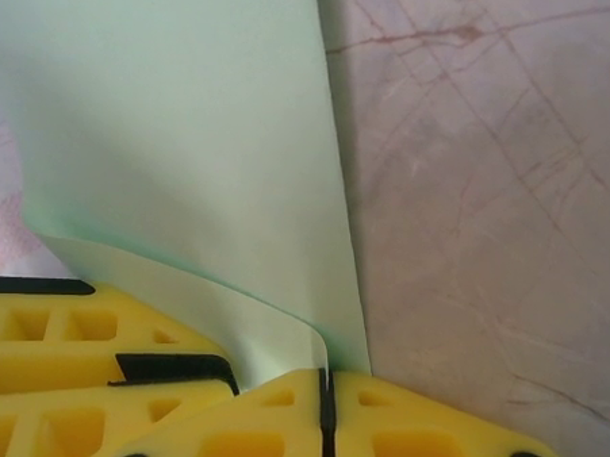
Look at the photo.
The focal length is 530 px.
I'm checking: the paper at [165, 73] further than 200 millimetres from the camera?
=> No
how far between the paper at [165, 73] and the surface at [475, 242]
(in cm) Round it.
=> Around 5 centimetres
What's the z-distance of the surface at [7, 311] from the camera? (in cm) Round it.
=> Around 11 centimetres
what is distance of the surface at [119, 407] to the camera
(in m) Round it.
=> Around 0.09 metres
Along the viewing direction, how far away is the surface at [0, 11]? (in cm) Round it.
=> Around 10 centimetres
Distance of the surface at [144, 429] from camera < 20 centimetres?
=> Yes
